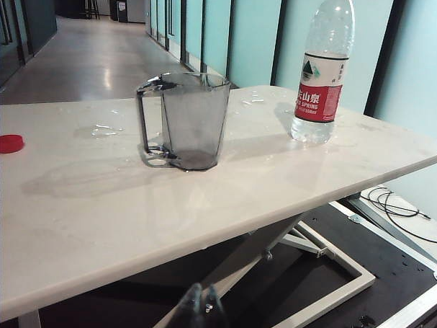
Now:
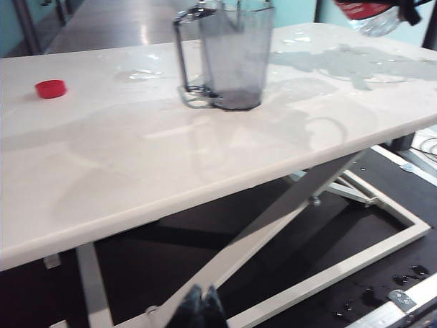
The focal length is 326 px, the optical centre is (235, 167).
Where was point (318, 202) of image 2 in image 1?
[271, 256]
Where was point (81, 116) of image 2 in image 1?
[37, 173]
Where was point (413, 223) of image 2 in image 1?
[360, 274]
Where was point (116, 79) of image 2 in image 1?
[76, 134]
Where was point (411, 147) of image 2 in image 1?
[360, 196]
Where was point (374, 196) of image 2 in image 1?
[324, 246]
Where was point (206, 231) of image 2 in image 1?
[161, 285]
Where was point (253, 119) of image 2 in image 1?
[209, 179]
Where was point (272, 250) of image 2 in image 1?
[227, 304]
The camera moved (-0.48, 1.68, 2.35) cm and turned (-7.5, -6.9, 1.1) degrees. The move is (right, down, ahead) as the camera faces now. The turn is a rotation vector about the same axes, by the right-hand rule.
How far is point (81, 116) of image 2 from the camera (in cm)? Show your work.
Same point in image 1: (37, 173)
Lens distortion: small
Corrected for the turn = (37, 173) rotated by (7.5, 6.9, -1.1) degrees = (86, 134)
Shift in y = 134 - 116 = 18 px
Pixels from centre = 134 - 167 = -33 px
Depth = (focal length * move down - pixels from centre * move ahead) / shift = (326 * 1.68 - (-33) * 2.35) / 18 = (547.68 - (-77.55)) / 18 = 625.23 / 18 = 34.7 cm
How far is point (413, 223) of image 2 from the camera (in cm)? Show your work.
Same point in image 1: (360, 274)
Lens distortion: small
Corrected for the turn = (360, 274) rotated by (7.5, 6.9, -1.1) degrees = (404, 230)
Shift in x = 404 - 413 = -9 px, too small to triangulate
Depth: about 67.3 cm
